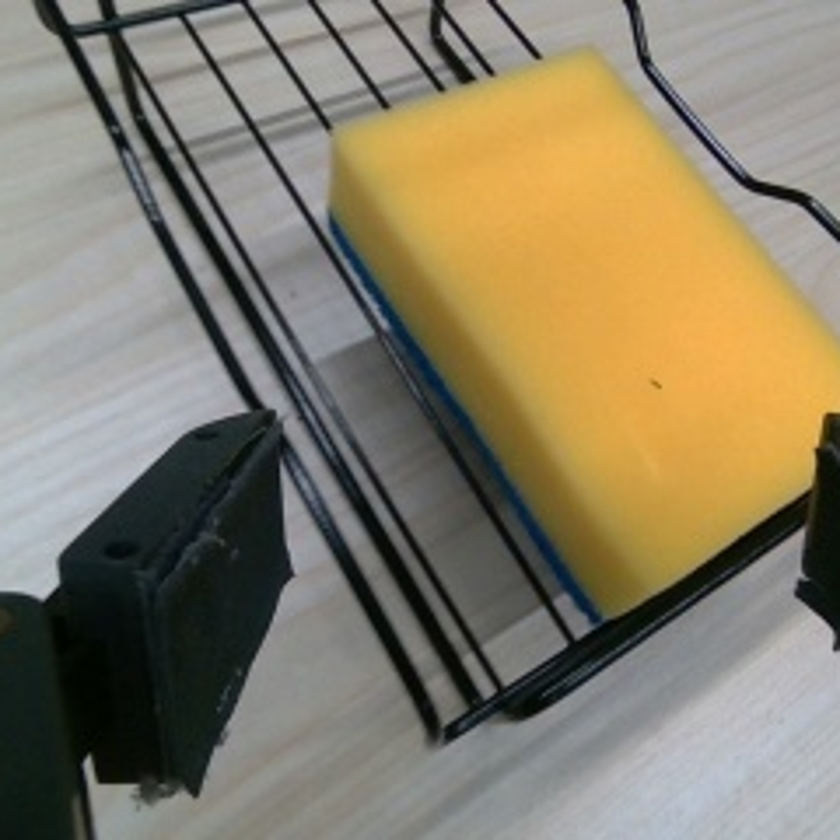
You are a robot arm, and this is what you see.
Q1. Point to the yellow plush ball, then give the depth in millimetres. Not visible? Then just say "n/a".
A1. n/a

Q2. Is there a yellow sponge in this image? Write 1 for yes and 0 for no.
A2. 1

